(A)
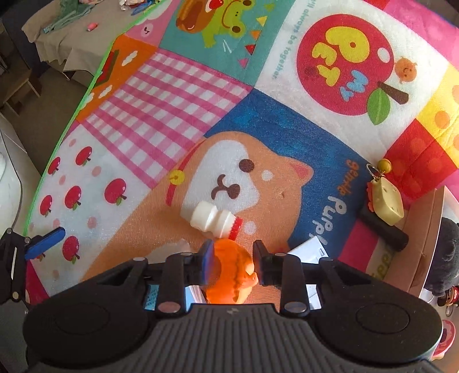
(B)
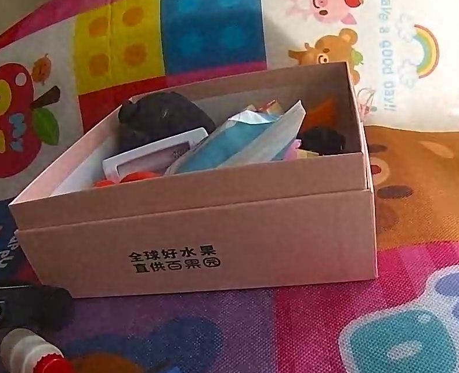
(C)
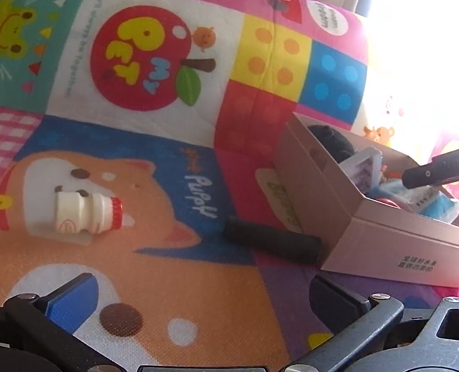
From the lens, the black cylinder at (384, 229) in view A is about 187 millimetres away.
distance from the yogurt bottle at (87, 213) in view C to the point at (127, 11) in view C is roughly 276 millimetres
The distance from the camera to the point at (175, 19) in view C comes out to 363 millimetres.
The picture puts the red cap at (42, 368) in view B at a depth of 159 millimetres.
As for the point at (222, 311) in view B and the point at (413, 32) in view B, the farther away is the point at (413, 32) in view B.
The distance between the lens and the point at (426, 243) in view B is 215 millimetres.
